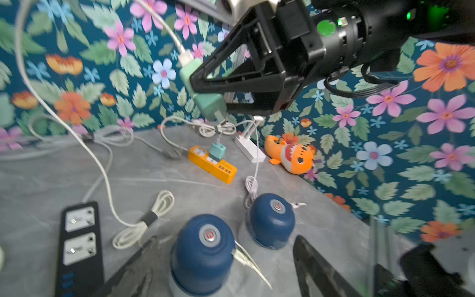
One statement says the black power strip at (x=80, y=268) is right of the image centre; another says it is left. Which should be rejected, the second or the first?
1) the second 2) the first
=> 2)
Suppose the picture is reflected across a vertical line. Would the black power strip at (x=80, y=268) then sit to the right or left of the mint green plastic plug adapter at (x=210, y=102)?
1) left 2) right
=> 2)
